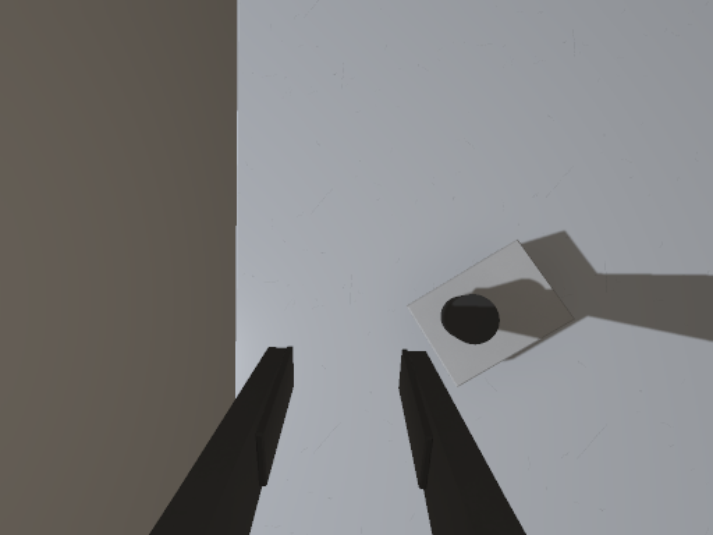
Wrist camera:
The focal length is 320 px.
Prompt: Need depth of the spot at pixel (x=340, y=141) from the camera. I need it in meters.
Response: Around 0.255m.

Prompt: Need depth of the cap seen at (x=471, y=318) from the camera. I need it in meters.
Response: Around 0.157m.

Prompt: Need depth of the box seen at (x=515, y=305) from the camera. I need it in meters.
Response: Around 0.185m.

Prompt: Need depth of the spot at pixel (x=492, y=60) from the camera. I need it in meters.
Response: Around 0.245m.

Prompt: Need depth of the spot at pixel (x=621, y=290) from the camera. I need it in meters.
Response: Around 0.214m.

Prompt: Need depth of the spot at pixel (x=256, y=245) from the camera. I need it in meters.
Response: Around 0.255m.

